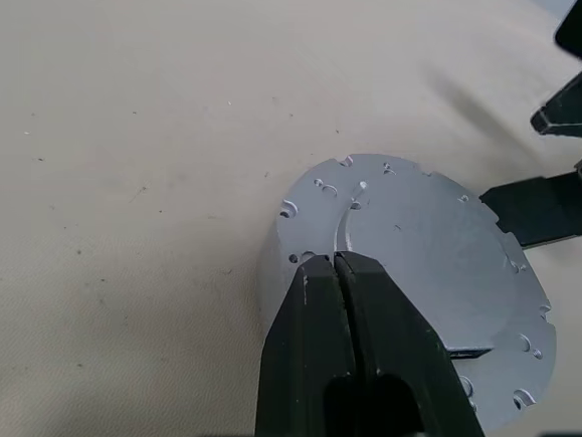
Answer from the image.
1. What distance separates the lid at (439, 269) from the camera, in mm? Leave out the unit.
125
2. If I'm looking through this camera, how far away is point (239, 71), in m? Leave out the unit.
0.204
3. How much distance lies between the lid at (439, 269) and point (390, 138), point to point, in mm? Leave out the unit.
114
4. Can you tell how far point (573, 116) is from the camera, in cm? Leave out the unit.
12.8
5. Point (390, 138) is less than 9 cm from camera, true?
no
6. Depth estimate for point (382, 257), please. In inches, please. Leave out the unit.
4.8
